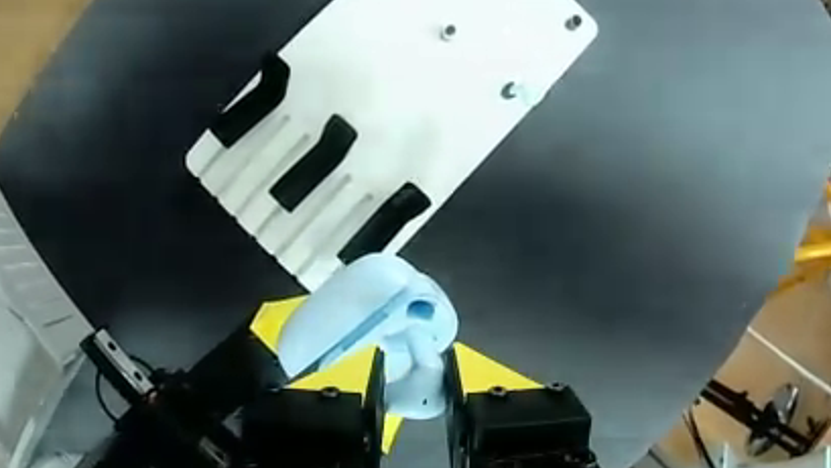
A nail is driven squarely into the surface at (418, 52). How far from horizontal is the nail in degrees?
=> 90
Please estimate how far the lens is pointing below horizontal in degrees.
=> 82
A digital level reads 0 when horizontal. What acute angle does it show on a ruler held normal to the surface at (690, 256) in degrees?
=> 90
